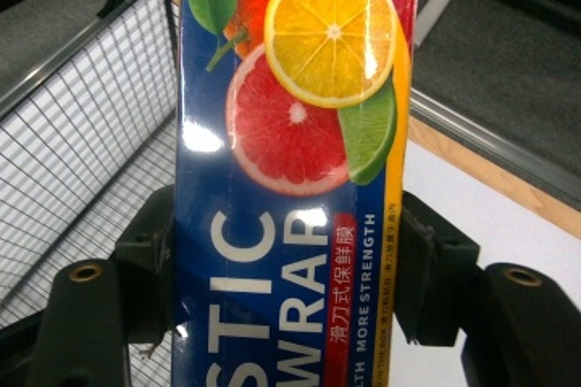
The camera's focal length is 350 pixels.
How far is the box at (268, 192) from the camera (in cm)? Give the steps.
Physical size ≈ 4.6 cm
Edge pixels: (176, 190), (400, 196)
Size in pixels = √((400 − 176)² + (196 − 190)²) = 224 px
Depth = focal length × physical size / size in pixels = 350 × 4.6 / 224 = 7.2 cm
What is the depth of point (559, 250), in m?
0.376
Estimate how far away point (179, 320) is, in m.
0.072
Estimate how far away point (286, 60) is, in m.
0.070
